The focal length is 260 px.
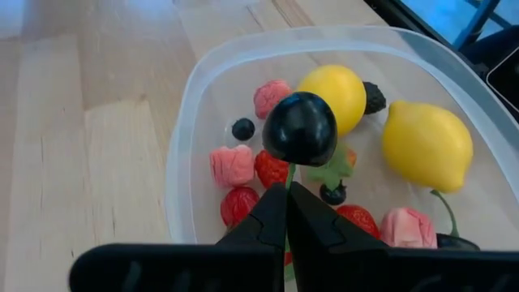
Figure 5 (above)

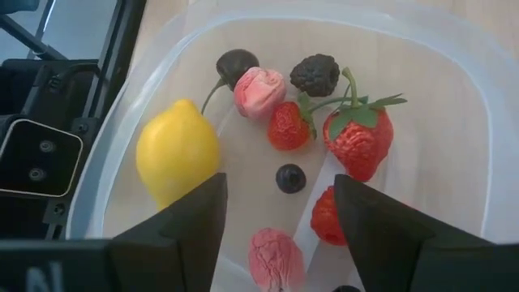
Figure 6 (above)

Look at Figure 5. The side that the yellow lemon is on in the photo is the right.
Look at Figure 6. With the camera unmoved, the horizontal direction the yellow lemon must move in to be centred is right.
